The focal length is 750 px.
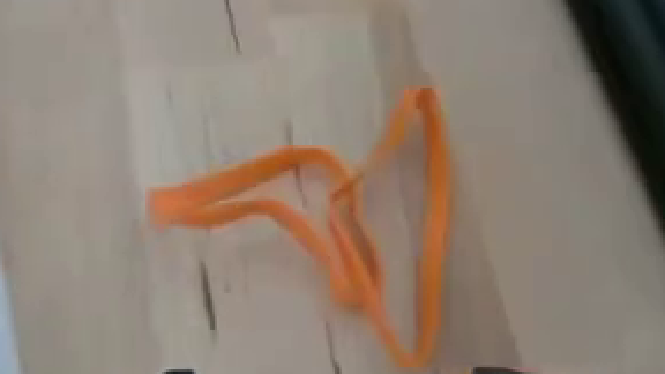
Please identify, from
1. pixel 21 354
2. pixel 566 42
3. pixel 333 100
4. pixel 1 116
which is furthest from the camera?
pixel 566 42

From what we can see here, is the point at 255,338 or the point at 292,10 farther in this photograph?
the point at 292,10

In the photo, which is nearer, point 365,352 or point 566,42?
point 365,352

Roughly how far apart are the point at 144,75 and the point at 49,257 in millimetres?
61

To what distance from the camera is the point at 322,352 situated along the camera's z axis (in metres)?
0.180

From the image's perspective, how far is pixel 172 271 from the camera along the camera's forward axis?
18.3cm

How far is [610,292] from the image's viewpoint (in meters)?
0.203

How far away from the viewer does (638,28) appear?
23.1 centimetres

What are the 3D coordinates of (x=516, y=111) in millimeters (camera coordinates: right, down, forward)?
(53, -21, 228)

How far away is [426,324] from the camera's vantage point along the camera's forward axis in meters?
0.188

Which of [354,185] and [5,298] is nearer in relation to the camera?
[5,298]

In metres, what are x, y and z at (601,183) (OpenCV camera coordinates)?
(0.075, 0.000, 0.221)

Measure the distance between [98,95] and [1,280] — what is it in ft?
0.194

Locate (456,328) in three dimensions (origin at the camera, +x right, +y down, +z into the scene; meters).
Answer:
(0.031, 0.036, 0.190)

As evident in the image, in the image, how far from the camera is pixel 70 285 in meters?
0.176

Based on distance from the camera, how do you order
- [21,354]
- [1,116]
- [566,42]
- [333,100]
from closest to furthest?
1. [21,354]
2. [1,116]
3. [333,100]
4. [566,42]

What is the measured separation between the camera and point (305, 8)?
23.4cm

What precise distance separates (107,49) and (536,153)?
0.126 metres

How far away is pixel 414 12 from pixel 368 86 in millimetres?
34

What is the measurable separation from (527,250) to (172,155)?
0.099 m

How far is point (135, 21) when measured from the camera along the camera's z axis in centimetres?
22.0

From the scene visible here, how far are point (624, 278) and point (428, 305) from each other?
56mm

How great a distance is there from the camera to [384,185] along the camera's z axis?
0.207 meters
